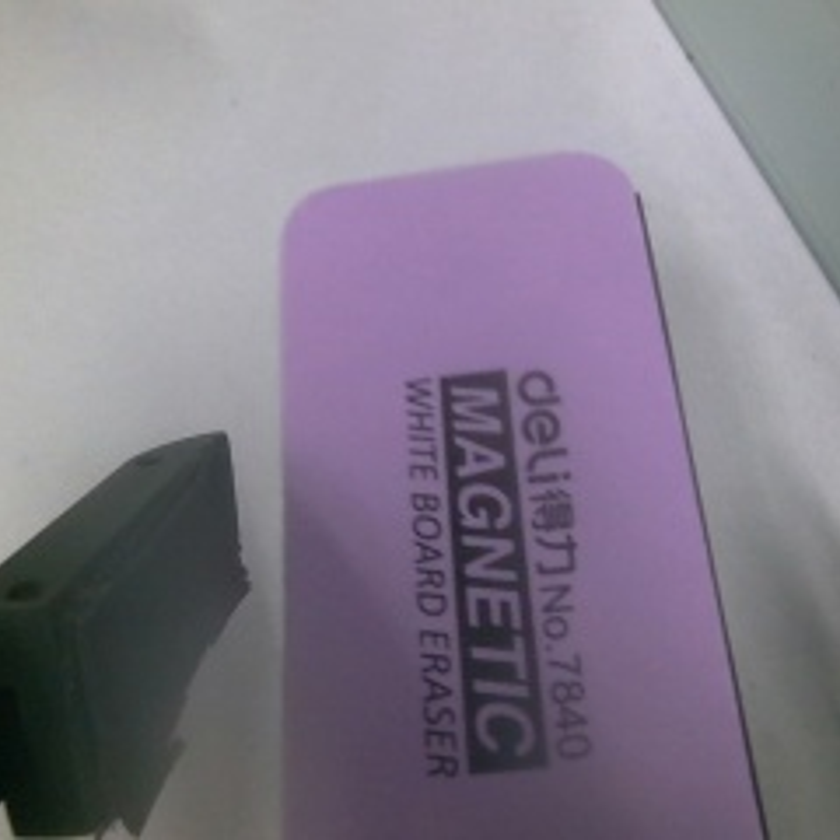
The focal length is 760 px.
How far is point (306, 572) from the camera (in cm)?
9.0
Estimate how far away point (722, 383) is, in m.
0.123
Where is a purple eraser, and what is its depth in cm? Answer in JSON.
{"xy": [512, 694], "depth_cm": 8.2}
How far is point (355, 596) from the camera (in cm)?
8.8
